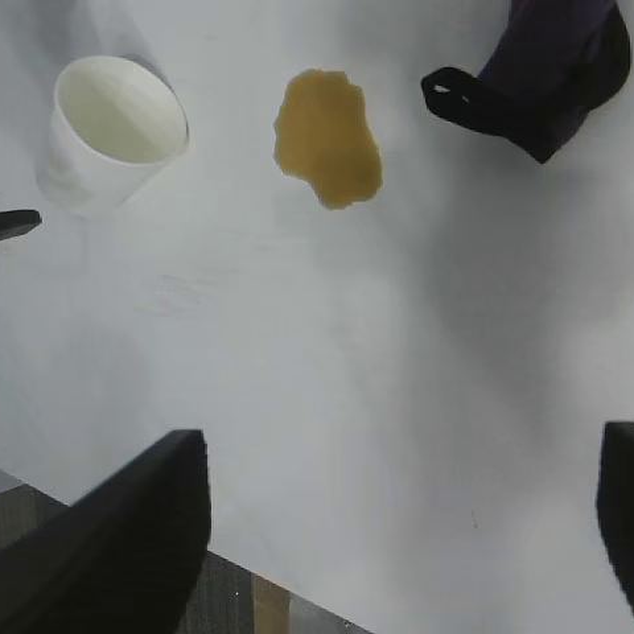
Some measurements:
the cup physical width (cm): 7.5
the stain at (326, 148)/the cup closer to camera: stain
